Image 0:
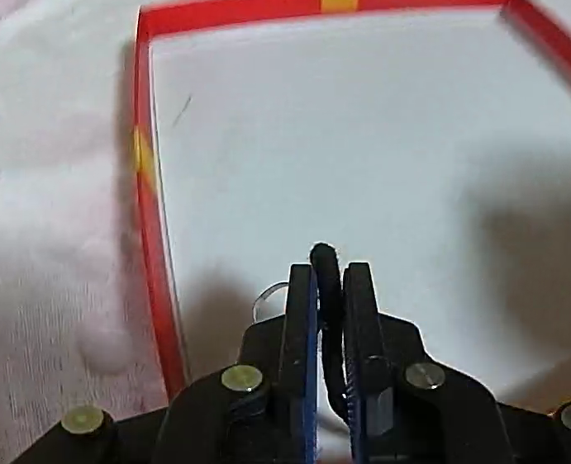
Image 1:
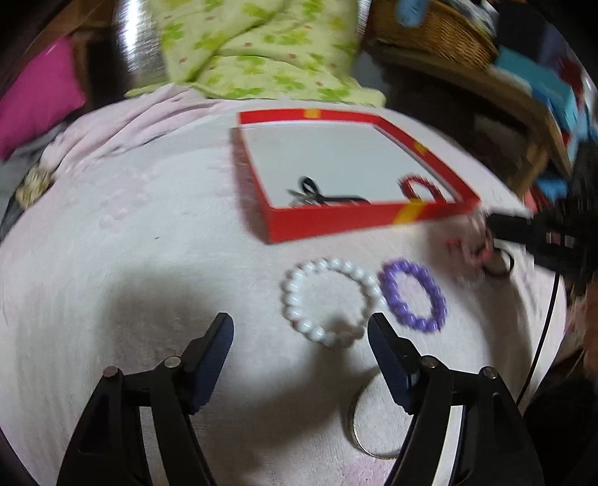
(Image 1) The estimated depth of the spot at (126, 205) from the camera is 0.193 m.
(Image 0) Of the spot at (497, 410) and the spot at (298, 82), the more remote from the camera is the spot at (298, 82).
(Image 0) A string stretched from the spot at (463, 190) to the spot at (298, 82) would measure 0.107 m.
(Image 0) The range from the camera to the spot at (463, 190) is 0.221 m.
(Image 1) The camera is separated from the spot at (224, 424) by 0.096 m.
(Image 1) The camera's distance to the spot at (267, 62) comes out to 0.548 m.
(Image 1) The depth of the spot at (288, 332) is 0.134 m.
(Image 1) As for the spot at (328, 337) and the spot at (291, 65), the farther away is the spot at (291, 65).
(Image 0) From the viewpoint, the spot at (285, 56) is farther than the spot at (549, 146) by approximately 0.037 m.
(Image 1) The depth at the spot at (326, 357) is 0.125 m.
